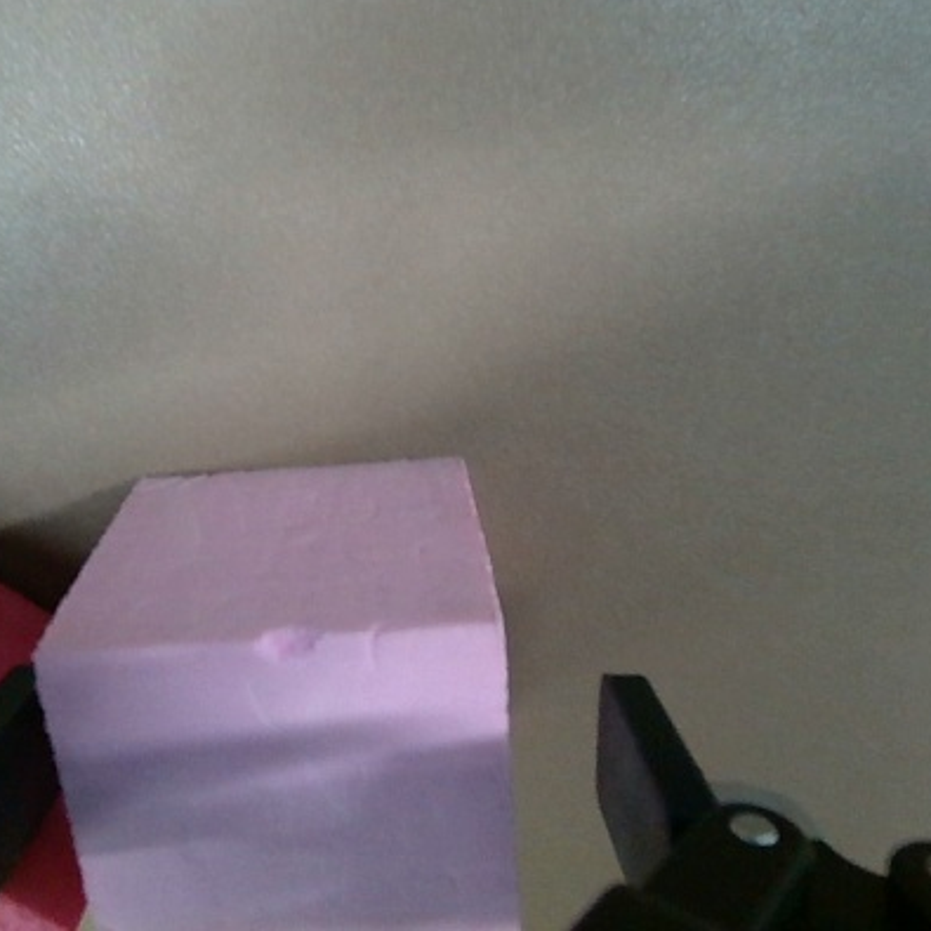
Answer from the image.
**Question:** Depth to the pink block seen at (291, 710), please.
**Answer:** Roughly 12.3 cm.

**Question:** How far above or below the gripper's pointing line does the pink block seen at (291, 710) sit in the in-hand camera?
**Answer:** 2.1 cm up in the wrist view.

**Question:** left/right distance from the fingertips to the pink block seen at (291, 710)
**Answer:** Probably 0.3 cm to the left.

